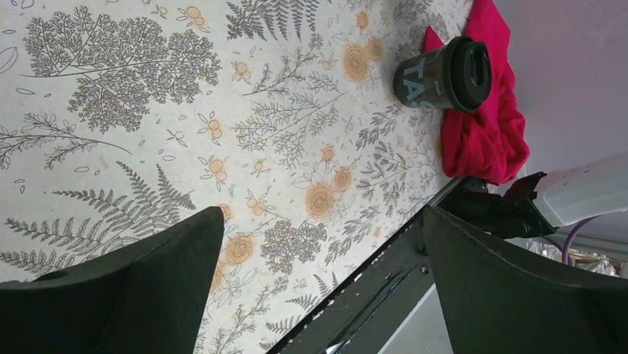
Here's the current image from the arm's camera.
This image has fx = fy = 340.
Looking at the image, how far left or right of the fingertips is the black cup?
Answer: right: 12.9 cm
How far forward must the end effector still travel before its fingertips draw even with the black cup?
Answer: approx. 24.6 cm
